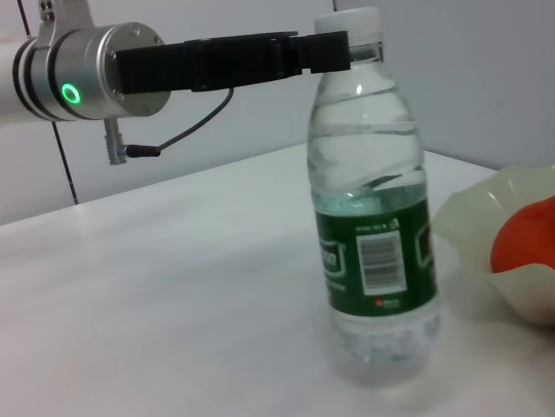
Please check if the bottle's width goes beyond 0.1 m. no
